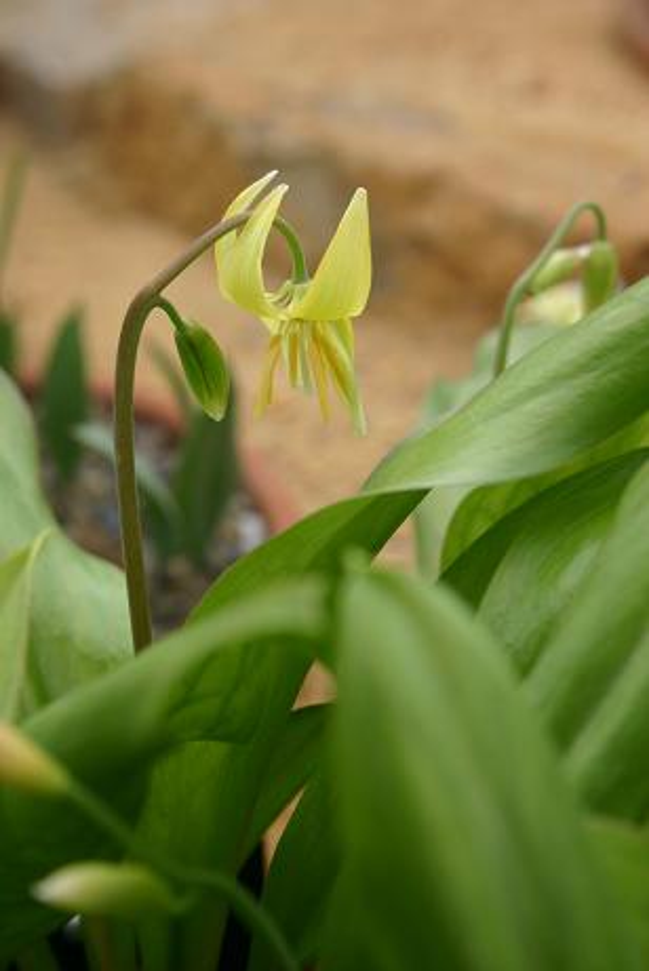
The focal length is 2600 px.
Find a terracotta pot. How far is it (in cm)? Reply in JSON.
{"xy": [249, 458], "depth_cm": 90.0}
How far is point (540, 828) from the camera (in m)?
0.453
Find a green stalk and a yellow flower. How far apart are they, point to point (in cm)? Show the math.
Green stalk: pixel (127, 407), depth ≈ 54.2 cm
Yellow flower: pixel (302, 298), depth ≈ 55.4 cm
Offset in the image plane ≈ 4.3 cm
Depth offset = 55.4 − 54.2 = 1.2 cm
Straight-line distance = √(offset in the image plane² + depth offset²) = √(4.3² + 1.2²) = 4.5 cm
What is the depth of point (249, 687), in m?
0.549
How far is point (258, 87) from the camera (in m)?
1.227
